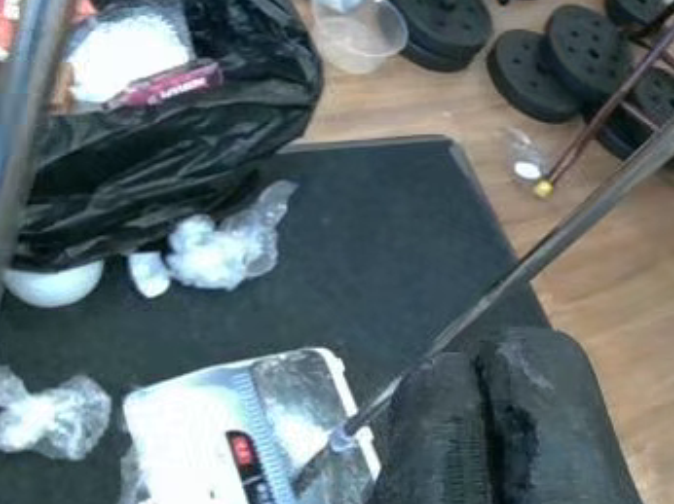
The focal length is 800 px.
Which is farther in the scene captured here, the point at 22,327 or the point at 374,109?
the point at 374,109

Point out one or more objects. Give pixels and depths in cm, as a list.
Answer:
- thin metal rod [628, 181]: 52.9 cm

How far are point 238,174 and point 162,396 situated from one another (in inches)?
11.03

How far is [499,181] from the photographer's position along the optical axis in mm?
1332

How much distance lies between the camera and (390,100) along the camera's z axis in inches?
52.98

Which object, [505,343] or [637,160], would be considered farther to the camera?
[637,160]

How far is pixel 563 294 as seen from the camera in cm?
128.0

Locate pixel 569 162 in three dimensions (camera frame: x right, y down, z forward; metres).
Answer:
(0.418, -0.161, 1.363)

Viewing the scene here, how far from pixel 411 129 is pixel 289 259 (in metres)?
0.370

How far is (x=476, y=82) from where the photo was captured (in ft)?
4.776

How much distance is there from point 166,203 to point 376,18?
24.80 inches

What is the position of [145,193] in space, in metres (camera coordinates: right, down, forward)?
(-0.211, -0.067, 0.926)

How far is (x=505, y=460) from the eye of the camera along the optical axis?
7.3cm

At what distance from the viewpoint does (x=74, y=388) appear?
89.1 centimetres

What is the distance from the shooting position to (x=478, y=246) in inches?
48.56

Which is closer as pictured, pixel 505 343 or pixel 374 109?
pixel 505 343

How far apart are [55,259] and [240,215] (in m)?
0.254

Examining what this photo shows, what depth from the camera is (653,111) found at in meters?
1.462
